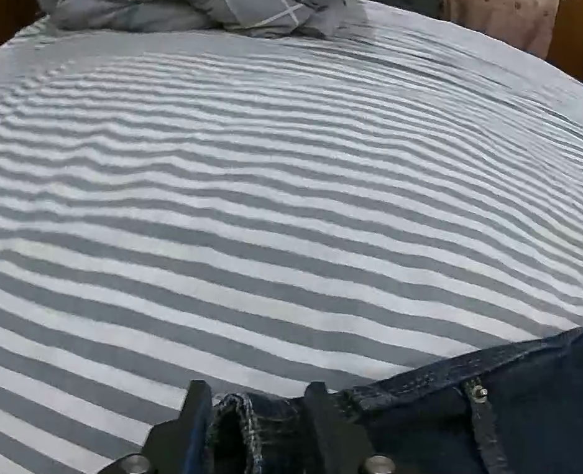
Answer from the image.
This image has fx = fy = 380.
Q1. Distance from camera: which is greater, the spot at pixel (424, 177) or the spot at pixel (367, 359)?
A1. The spot at pixel (424, 177).

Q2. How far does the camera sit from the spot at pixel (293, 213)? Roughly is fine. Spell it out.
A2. Eight inches.

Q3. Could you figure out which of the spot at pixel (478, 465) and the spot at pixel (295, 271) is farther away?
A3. The spot at pixel (295, 271).

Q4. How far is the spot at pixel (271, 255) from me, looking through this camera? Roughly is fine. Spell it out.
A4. Seven inches.

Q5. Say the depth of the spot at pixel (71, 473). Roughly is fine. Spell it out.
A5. Four inches.

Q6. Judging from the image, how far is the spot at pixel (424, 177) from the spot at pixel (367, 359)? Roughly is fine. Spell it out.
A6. Six inches.

